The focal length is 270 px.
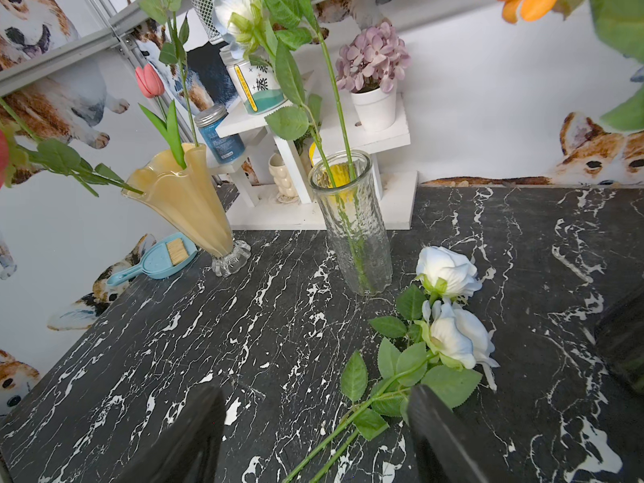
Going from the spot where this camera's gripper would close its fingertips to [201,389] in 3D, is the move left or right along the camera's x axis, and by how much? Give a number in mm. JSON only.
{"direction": "left", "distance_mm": 185}

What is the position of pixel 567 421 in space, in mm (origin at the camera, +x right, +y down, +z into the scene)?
(237, 162, 263)

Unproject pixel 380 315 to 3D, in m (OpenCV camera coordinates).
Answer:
(0.085, 0.102, 0.398)

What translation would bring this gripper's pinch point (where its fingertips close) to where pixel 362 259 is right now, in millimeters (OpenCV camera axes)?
(56, -28, 280)

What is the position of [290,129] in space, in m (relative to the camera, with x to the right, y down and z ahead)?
(-0.037, -0.121, 0.313)

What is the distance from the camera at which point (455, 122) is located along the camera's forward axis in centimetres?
48.7

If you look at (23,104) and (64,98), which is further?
(64,98)

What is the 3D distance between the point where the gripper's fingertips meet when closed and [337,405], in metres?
0.28

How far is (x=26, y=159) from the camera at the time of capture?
10.39 inches

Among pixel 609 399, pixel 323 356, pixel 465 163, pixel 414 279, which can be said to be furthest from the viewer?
pixel 465 163

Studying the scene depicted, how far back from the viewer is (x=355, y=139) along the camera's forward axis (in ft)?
1.42

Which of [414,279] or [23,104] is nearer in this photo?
[414,279]

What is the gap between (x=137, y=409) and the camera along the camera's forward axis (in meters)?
0.42

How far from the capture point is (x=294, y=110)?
0.31 metres

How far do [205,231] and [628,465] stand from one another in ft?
1.91

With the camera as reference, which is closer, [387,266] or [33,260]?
[387,266]

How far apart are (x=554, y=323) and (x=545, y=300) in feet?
0.10

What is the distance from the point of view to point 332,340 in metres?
0.40

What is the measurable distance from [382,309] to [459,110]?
34.4 cm

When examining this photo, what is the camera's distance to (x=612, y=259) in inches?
13.74

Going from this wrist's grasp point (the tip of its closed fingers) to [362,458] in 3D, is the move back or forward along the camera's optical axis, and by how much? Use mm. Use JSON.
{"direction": "forward", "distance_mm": 198}

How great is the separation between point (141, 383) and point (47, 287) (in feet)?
1.19

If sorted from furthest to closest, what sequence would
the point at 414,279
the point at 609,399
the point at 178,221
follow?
the point at 178,221, the point at 414,279, the point at 609,399

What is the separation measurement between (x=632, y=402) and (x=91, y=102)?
3.400 ft

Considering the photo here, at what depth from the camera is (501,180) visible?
51.5 cm

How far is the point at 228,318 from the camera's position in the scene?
487mm

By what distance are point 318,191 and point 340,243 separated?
8.3 centimetres
